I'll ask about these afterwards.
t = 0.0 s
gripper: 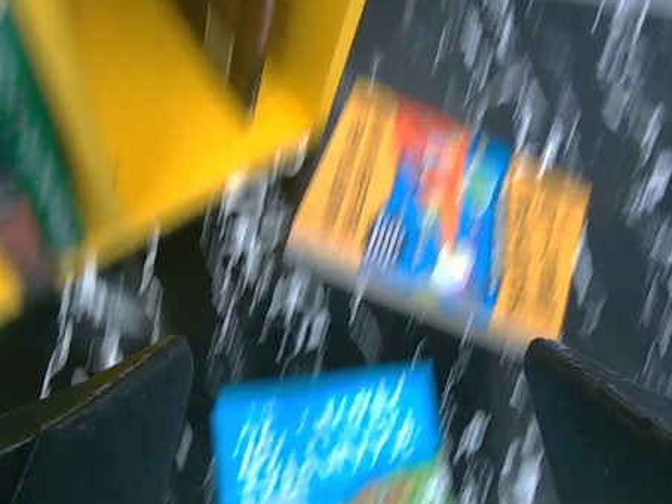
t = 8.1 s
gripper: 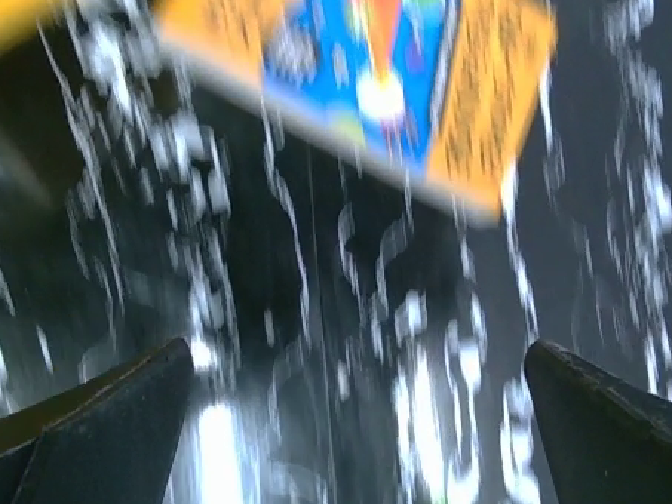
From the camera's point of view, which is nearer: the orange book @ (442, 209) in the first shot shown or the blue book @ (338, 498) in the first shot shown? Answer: The blue book.
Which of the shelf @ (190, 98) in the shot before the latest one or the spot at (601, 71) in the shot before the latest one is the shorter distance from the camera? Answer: The shelf @ (190, 98) in the shot before the latest one.
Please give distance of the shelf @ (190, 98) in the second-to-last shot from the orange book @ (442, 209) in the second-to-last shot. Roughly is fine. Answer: 7 in.
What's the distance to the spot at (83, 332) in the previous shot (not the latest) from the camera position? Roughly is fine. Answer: 14 in.
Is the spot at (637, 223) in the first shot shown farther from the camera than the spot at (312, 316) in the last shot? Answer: Yes.
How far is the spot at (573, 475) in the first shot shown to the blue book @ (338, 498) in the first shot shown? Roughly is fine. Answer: 9 in.
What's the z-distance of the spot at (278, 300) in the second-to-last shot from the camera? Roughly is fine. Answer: 15 in.
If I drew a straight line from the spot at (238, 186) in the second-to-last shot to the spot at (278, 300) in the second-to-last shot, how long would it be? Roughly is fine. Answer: 3 in.
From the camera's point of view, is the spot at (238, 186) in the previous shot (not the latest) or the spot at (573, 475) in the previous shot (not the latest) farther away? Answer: The spot at (238, 186) in the previous shot (not the latest).
